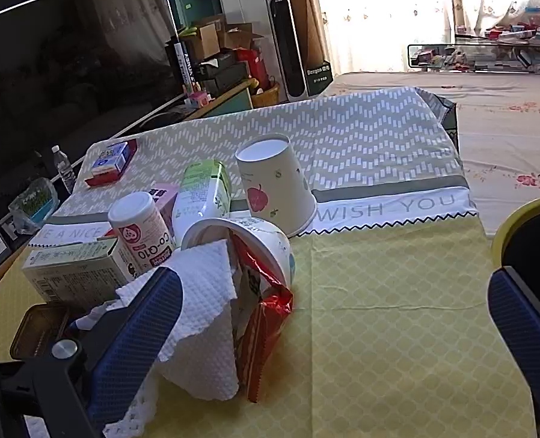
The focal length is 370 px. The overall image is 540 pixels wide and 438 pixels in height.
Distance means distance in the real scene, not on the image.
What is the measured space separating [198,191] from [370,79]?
235.5 cm

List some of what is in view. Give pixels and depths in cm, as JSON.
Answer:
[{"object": "tipped white tub", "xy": [273, 247], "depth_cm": 24.7}, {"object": "upside-down paper cup", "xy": [275, 190], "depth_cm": 33.5}, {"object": "red foil wrapper", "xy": [266, 316], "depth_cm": 21.3}]

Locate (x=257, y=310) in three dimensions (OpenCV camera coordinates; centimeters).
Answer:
(-0.8, 5.4, 21.4)

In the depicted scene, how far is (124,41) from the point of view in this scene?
1.773 metres

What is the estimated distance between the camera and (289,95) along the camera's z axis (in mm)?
2584

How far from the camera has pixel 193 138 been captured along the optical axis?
0.611m

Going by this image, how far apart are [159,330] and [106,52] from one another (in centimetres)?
202.0

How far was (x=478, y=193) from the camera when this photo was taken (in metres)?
1.085

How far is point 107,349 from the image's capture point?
0.248ft

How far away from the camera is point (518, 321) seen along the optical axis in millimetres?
77

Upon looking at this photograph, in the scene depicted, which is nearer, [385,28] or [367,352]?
[367,352]

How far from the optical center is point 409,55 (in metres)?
2.346

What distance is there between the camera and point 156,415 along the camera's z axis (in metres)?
0.236

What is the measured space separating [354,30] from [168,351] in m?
3.031

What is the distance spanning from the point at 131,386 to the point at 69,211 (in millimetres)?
545

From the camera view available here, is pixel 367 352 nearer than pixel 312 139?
Yes

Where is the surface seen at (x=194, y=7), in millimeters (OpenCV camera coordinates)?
(-617, -1519, 2369)

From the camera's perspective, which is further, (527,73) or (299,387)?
(527,73)
